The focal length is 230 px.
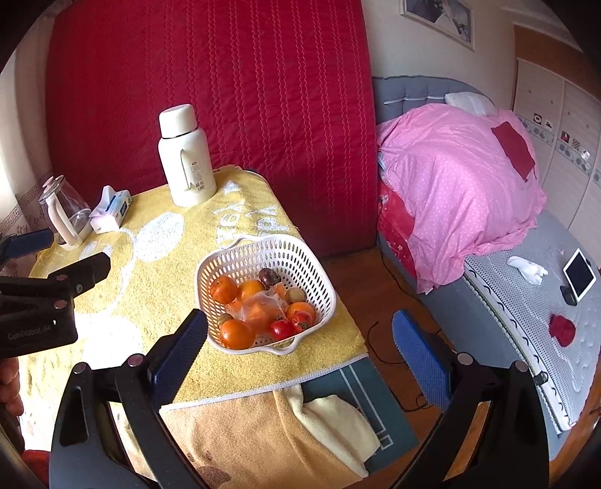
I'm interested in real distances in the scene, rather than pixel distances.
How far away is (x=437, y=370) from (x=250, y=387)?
0.256 m

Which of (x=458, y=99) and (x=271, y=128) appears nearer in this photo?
(x=271, y=128)

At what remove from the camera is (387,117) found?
125.1cm

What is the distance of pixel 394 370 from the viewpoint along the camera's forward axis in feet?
2.856

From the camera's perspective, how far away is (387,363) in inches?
35.43

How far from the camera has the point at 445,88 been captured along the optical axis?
1235mm

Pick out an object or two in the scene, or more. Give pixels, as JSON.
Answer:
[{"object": "clear plastic bag", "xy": [263, 306]}]

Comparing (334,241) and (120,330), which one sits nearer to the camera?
(120,330)

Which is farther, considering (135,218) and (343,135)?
(343,135)

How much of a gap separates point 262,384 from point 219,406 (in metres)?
0.065

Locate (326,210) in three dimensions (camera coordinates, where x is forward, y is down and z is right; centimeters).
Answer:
(121.2, -19.6, 15.4)

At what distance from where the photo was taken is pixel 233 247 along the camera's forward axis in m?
0.336

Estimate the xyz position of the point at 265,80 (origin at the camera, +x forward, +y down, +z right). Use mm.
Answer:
(847, -756, -146)

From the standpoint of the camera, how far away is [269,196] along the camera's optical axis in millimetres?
573

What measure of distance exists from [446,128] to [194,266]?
53.23 inches

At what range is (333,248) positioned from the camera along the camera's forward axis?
1345 millimetres

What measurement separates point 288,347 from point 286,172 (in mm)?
955

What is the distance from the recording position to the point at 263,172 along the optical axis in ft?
3.405
